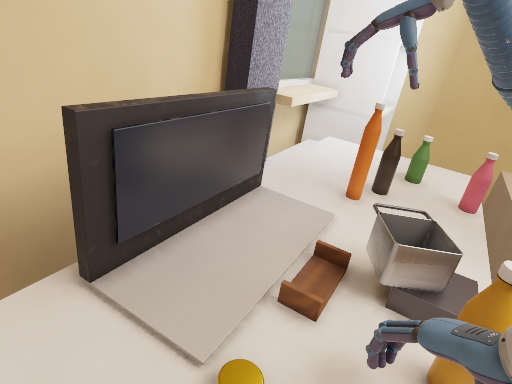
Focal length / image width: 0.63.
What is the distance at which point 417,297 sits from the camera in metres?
0.578

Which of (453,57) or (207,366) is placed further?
(453,57)

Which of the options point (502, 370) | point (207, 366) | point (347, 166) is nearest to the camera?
point (502, 370)

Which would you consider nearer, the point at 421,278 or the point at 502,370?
the point at 502,370

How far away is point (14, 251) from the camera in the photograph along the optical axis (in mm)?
809

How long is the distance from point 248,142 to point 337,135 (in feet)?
4.120

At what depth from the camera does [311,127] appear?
2.024 metres

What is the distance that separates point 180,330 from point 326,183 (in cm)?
77.0

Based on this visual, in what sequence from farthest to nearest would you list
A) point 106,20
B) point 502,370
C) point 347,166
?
point 347,166, point 106,20, point 502,370

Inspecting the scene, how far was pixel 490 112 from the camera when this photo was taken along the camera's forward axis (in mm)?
2297

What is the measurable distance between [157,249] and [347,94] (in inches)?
60.89

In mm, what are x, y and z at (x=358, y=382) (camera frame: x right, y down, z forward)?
(146, 271, 469)

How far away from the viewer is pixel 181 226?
71.6cm

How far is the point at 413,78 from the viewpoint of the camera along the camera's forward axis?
0.630m

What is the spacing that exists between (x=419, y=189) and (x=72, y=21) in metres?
1.180

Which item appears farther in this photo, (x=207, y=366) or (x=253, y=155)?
(x=253, y=155)

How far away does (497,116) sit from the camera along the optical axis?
228.4cm

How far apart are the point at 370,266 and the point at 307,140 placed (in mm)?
1373

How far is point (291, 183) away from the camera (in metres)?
1.086

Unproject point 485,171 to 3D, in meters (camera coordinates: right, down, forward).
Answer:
(0.711, -0.064, 1.020)

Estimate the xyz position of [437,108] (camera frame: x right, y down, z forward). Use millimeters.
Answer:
(1353, -622, 2453)

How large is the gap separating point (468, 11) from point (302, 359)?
0.695 meters

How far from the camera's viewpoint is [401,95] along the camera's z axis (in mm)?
2549
